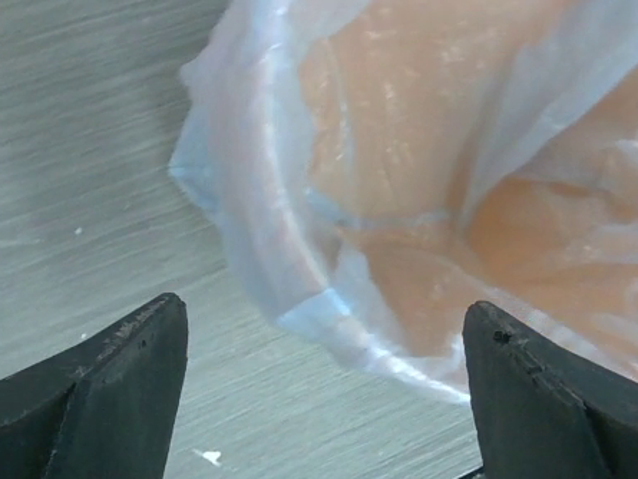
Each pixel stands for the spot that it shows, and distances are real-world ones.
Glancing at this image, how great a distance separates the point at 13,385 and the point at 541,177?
0.354 meters

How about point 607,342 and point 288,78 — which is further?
point 607,342

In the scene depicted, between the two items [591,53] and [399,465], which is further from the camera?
[399,465]

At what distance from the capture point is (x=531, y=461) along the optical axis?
3.86 inches

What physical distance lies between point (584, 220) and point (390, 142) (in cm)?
14.6

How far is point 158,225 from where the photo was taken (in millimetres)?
446

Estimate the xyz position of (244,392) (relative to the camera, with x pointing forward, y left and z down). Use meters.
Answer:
(0.462, 0.055, 0.113)

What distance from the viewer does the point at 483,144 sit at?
1.374 feet

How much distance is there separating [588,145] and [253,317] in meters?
0.257

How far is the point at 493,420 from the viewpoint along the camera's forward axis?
0.120 meters

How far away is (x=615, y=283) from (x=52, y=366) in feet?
0.928

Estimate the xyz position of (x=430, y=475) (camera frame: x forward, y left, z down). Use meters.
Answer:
(0.495, -0.090, 0.189)

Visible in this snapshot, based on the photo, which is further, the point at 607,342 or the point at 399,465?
the point at 399,465

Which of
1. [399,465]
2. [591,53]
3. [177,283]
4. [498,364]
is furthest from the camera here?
[399,465]

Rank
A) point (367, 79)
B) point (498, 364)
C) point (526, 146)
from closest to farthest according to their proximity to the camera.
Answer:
point (498, 364) → point (526, 146) → point (367, 79)

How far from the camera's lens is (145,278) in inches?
17.52

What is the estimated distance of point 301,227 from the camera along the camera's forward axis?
0.706 feet

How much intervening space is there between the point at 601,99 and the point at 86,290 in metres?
0.352

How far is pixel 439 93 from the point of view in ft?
1.367

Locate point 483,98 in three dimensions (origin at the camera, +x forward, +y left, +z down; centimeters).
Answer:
(40.7, -10.9, -9.4)

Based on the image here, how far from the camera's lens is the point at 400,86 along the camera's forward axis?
0.419 metres

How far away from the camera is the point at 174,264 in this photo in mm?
449
